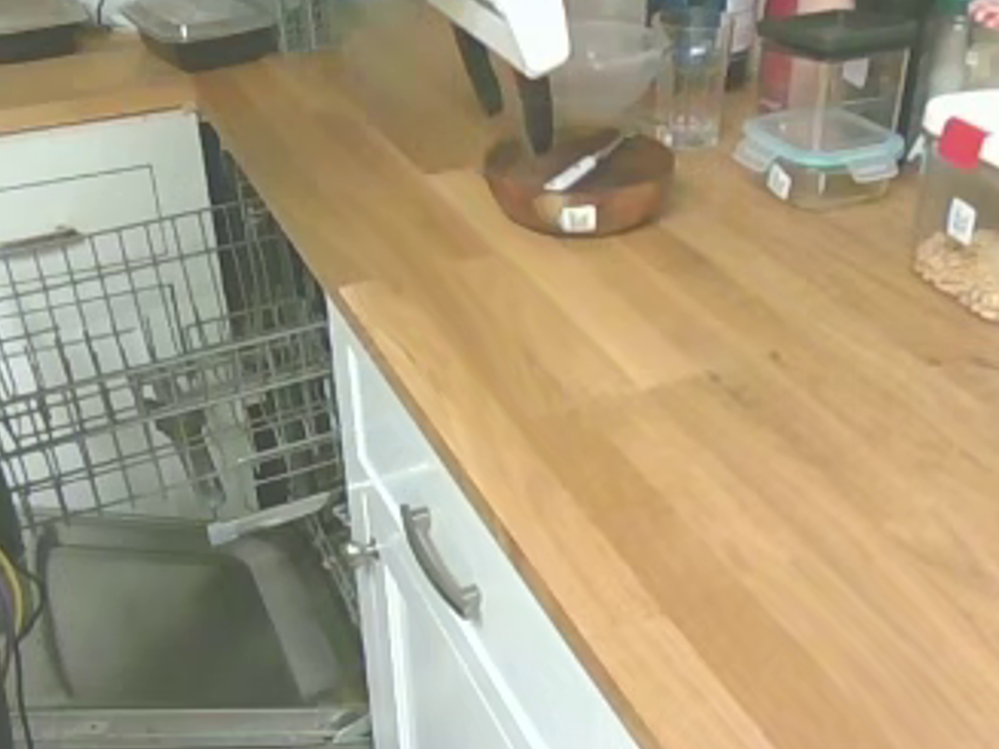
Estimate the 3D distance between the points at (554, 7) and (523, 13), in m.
0.025
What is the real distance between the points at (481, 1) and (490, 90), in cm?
13.2
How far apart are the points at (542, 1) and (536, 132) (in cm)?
14.0
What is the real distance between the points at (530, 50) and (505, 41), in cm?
3.8
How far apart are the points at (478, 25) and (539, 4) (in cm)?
9.5
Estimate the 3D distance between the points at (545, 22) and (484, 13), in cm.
7.1
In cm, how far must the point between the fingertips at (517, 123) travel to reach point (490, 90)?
4.4
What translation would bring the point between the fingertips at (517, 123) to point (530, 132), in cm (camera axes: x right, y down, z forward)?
1.2, 1.6, -5.0
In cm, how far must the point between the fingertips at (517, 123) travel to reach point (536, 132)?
5.4
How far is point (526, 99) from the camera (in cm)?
96.7
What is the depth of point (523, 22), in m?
0.882
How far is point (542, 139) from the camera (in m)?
1.006
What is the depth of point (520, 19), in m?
0.880
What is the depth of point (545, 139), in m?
1.008
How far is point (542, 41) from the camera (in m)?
0.895
